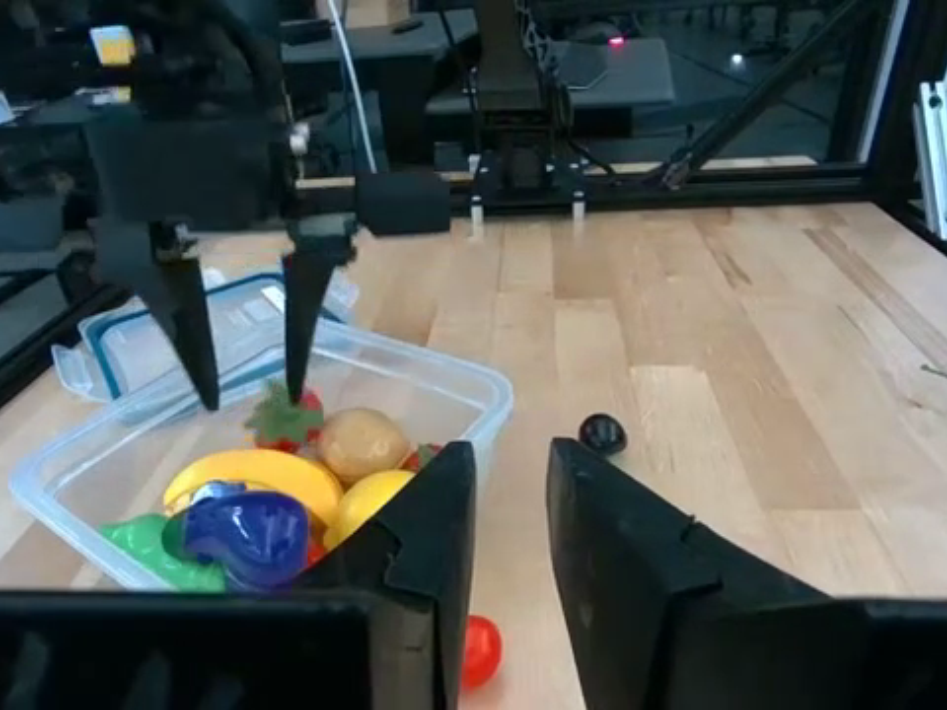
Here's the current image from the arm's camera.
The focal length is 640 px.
### If you cut the photo in half but wanted to keep the strawberry seen at (285, 423), which half would you throw away, left or right?
right

### Should someone who says the tan potato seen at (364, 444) appears right of the gripper in the wrist camera view be corrected?
yes

### Which way, right or left, should the strawberry seen at (285, 423) be pushed, as seen from the camera, to bring it to the middle of the picture?
right

